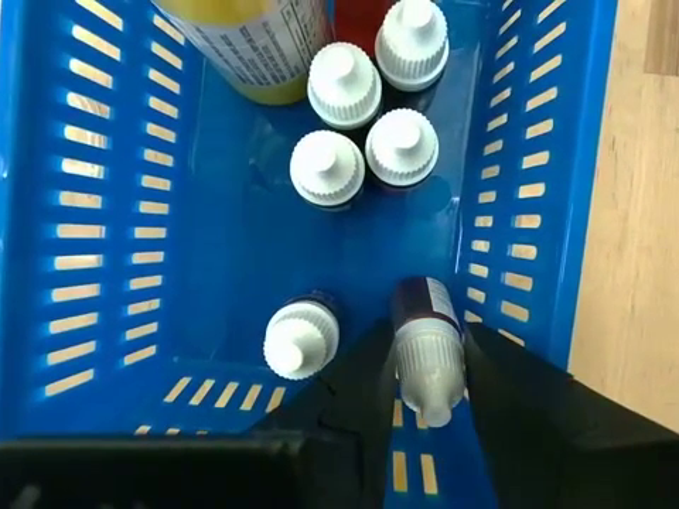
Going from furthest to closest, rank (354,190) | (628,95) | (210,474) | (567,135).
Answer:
(628,95), (354,190), (567,135), (210,474)

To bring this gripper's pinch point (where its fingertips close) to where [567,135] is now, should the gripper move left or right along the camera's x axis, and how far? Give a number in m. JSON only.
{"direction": "right", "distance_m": 0.024}

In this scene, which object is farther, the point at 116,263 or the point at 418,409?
the point at 116,263

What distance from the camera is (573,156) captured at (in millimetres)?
86

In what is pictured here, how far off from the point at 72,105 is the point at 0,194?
0.025 m

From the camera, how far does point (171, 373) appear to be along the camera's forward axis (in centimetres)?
14.3

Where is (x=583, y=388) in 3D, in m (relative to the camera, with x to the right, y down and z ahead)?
(0.038, 0.021, 0.068)

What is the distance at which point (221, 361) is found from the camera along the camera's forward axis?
148 mm

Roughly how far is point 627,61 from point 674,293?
76 mm

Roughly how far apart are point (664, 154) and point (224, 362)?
15.5cm

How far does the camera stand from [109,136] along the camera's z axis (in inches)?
4.61

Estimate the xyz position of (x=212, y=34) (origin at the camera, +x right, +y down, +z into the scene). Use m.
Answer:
(-0.024, -0.043, 0.092)

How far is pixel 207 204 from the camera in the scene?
0.482ft

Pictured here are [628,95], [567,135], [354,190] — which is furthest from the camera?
[628,95]

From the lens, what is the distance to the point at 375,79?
103 mm

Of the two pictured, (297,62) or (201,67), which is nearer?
(297,62)

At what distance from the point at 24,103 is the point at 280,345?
6.9 centimetres

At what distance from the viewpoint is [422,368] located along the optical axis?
98 millimetres

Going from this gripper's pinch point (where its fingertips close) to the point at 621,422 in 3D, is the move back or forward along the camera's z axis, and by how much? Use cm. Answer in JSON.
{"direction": "back", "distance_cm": 5.0}

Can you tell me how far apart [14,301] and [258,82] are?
7.2 centimetres

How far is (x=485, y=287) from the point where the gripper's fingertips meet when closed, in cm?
2.5

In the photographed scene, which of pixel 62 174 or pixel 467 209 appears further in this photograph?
pixel 467 209

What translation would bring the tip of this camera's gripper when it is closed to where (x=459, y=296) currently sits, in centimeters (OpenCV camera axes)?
(1.5, -0.7, 3.0)

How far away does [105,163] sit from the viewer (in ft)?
0.383

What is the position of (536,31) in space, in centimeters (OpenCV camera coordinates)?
(4.7, -5.3, 10.5)

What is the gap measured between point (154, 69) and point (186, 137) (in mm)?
21

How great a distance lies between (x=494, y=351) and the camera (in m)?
0.085
